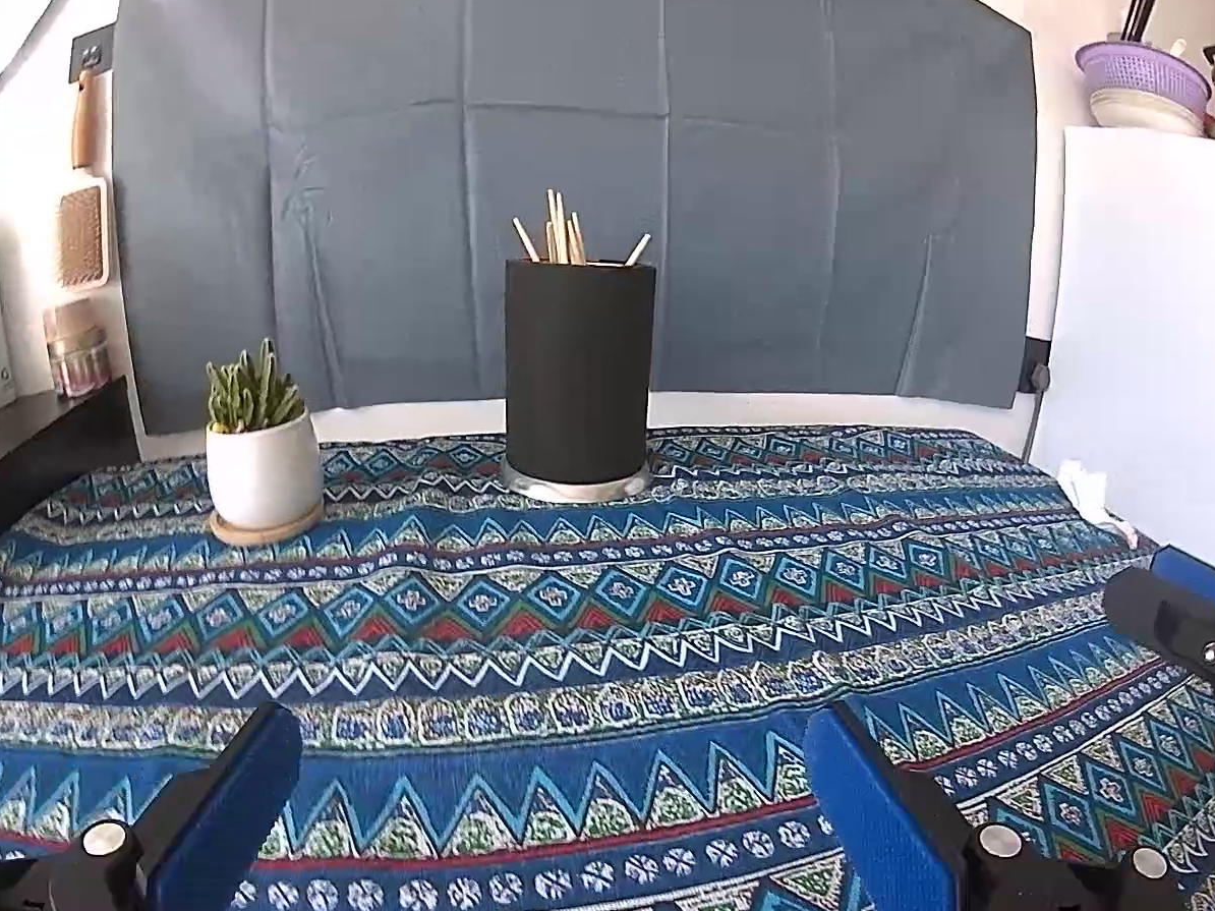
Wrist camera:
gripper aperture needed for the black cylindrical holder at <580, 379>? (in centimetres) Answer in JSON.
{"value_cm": 9.9}
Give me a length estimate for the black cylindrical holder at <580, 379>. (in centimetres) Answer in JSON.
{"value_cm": 16.1}
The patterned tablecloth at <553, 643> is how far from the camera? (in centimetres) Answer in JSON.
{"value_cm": 29.3}
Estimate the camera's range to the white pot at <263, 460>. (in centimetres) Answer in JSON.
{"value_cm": 35.2}
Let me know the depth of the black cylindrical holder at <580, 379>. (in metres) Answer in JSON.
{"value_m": 0.407}
